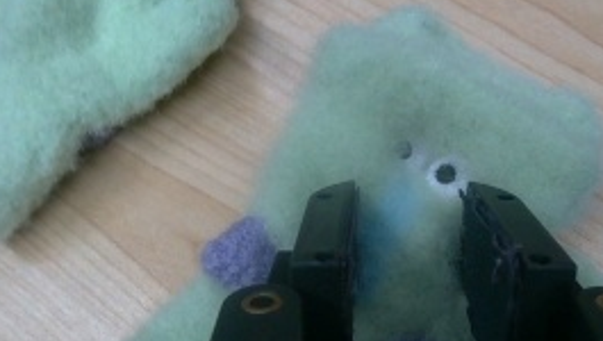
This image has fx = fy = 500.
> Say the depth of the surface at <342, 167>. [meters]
0.097 m
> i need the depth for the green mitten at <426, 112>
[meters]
0.093 m
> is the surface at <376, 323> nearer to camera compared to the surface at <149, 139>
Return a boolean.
true
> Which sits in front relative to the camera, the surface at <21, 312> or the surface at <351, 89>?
the surface at <351, 89>
